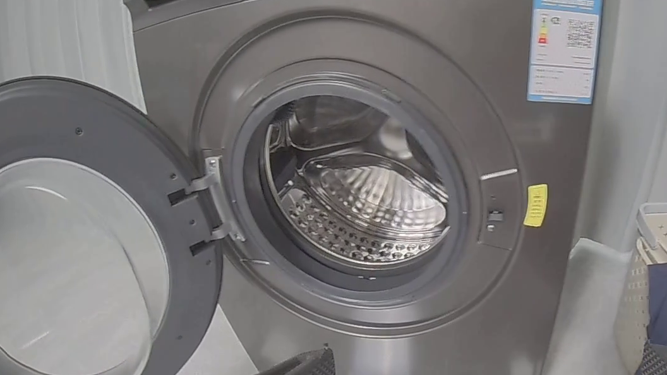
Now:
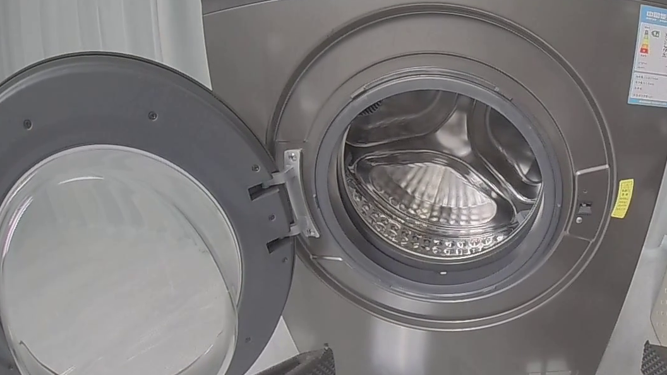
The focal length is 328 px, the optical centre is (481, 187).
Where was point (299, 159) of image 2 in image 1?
[219, 165]
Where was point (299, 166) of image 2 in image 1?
[219, 173]
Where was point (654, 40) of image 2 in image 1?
[555, 28]
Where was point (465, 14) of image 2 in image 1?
[347, 17]
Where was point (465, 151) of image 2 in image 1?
[407, 154]
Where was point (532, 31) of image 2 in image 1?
[415, 28]
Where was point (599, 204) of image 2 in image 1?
[511, 211]
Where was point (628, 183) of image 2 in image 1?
[540, 188]
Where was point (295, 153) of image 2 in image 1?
[214, 159]
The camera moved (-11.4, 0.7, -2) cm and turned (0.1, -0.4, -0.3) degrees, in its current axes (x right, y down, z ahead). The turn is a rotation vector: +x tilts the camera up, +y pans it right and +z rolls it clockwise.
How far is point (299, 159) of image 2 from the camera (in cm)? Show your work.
Match in image 1: (219, 165)
Lens distortion: too large to triangulate
Depth by eye ≈ 39.0 cm
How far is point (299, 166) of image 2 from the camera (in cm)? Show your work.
Match in image 1: (219, 173)
Lens distortion: too large to triangulate
Depth by eye ≈ 39.6 cm
